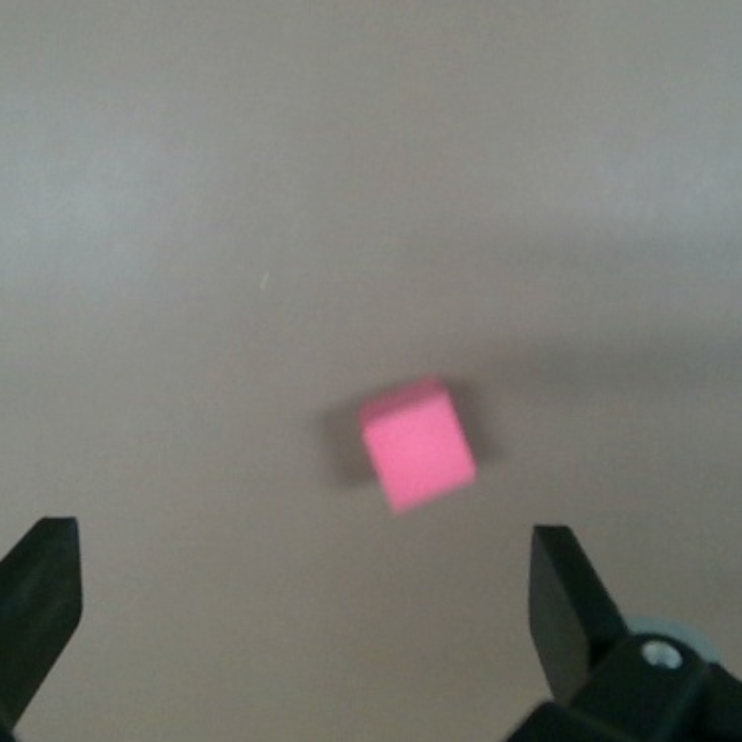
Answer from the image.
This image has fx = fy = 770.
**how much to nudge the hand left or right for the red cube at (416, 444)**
right: 0.050 m

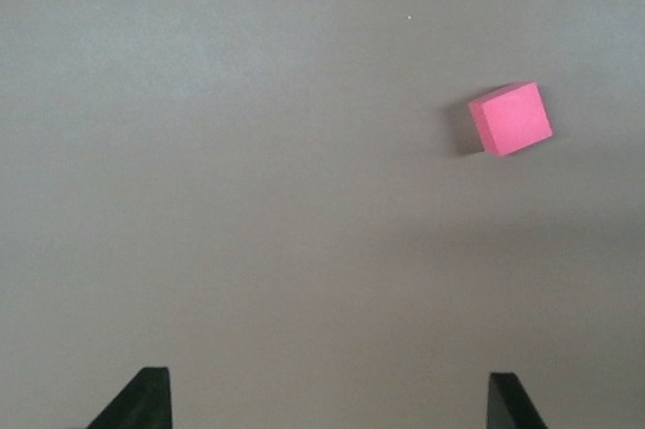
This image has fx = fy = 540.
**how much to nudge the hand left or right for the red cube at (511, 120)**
right: 0.161 m

